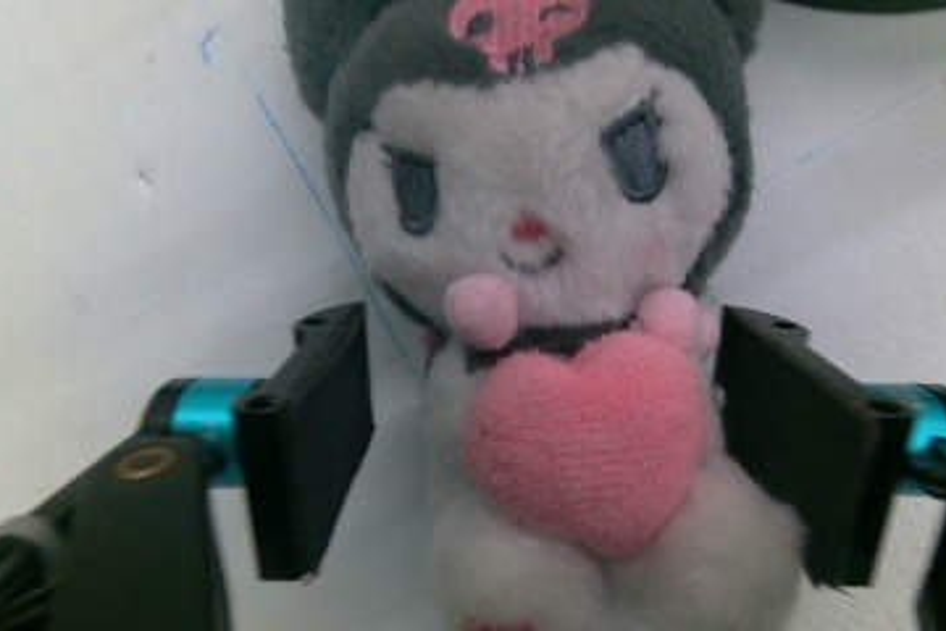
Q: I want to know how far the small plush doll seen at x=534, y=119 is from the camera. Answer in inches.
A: 2.7 in.
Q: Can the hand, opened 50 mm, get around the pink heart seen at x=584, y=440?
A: Yes.
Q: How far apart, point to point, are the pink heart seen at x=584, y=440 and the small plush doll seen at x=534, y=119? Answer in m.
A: 0.038 m.
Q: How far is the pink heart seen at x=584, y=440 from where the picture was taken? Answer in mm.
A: 64 mm.
